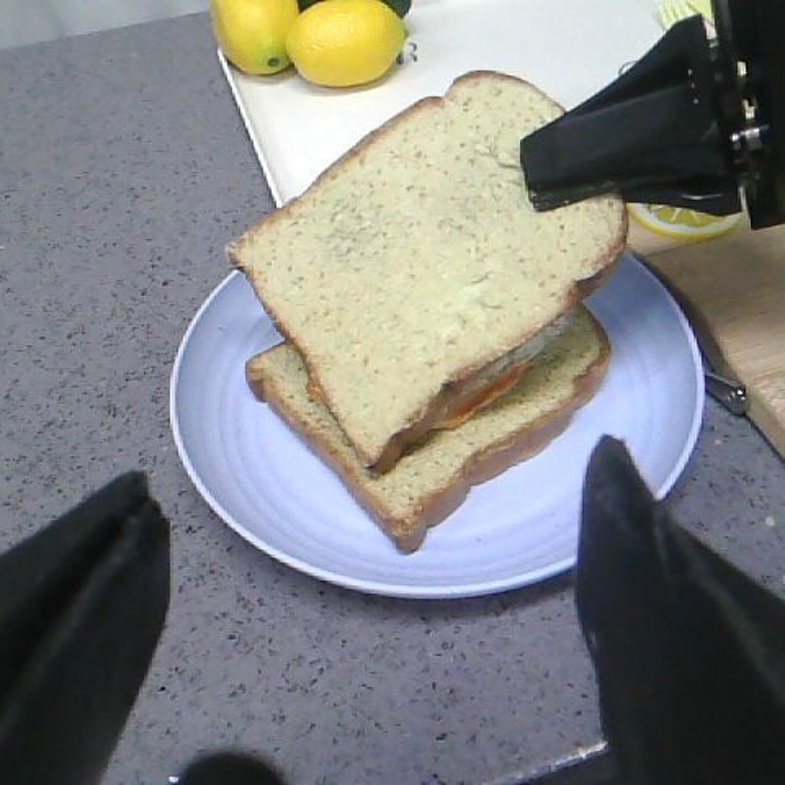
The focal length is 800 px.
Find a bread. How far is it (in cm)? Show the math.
Position in the image: (411, 270)
Edge pixels: (360, 143), (519, 369)
Apparent size = sqrt((519 - 360)^2 + (369 - 143)^2) = 276 px
Physical size: about 11.1 cm
Depth = focal length * physical size / apparent size = 800 * 11.1 / 276 = 32.2 cm
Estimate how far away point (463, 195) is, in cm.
30.8
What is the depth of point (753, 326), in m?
0.363
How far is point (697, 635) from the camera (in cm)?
8.2
